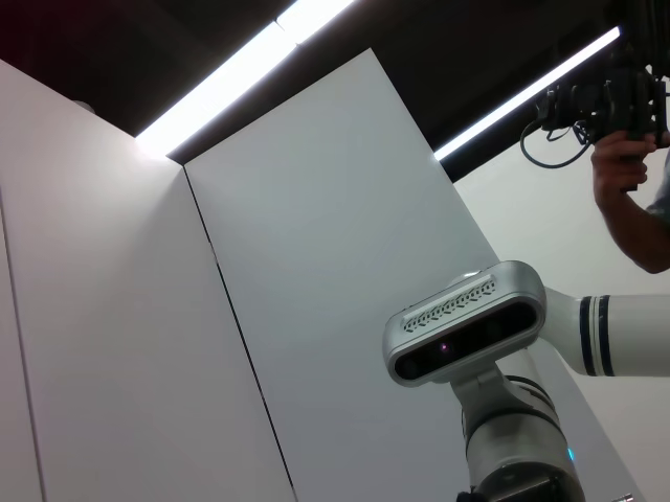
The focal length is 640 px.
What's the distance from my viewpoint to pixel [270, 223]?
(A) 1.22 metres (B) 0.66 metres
A
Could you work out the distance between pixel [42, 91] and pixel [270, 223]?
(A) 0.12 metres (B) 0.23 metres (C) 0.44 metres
C
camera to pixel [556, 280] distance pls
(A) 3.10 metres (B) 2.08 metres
A
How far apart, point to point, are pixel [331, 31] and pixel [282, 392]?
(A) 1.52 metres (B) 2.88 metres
B
